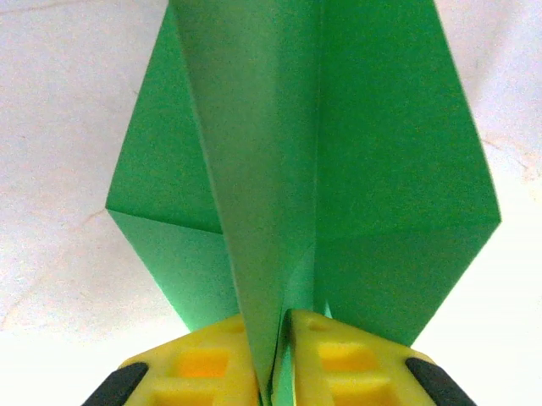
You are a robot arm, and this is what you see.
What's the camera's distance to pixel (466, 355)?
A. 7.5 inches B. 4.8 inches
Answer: B.
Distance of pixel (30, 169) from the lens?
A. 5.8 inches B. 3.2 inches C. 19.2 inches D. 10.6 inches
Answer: B.
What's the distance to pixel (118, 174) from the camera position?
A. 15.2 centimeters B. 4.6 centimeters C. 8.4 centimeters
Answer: C.
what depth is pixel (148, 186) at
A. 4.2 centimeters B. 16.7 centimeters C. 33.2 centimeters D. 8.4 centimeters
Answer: D.
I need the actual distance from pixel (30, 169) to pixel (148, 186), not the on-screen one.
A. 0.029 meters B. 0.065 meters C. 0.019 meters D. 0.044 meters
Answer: A.
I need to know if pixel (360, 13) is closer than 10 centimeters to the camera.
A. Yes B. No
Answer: A.
